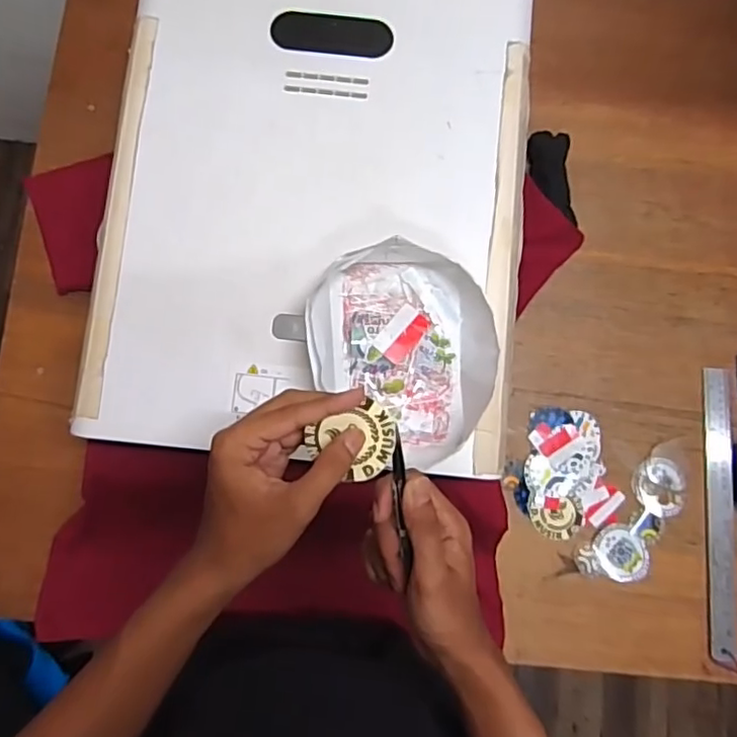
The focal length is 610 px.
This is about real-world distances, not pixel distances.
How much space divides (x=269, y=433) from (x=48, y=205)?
1.734 ft

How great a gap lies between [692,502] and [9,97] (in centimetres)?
189.9

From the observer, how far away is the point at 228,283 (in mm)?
575

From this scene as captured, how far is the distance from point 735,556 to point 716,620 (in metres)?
0.075

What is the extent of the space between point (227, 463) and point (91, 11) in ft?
2.355

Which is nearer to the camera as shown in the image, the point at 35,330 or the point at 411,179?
the point at 411,179

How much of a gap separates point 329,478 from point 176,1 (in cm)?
51.3

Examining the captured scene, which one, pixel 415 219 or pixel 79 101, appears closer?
pixel 415 219

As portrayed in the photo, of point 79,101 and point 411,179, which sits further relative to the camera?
point 79,101

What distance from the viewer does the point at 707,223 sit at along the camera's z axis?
788 millimetres

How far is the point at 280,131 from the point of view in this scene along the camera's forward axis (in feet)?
1.946

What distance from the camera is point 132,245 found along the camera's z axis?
1.865 ft

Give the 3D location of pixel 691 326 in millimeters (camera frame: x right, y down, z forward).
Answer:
(394, -53, 783)

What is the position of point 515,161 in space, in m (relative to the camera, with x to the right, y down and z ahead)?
(0.143, -0.205, 0.607)

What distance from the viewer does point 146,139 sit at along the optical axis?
0.577 metres

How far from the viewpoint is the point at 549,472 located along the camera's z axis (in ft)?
2.426

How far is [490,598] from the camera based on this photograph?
71.9cm

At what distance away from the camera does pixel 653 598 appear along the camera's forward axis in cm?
74.6

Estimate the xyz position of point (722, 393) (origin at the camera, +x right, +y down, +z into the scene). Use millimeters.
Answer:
(420, 28, 769)

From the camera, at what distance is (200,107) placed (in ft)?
1.925

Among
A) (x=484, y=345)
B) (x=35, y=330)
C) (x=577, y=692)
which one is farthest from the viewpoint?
(x=577, y=692)

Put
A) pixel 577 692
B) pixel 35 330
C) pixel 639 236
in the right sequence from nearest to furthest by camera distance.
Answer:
pixel 35 330 < pixel 639 236 < pixel 577 692

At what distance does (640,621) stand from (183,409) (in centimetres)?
57.3
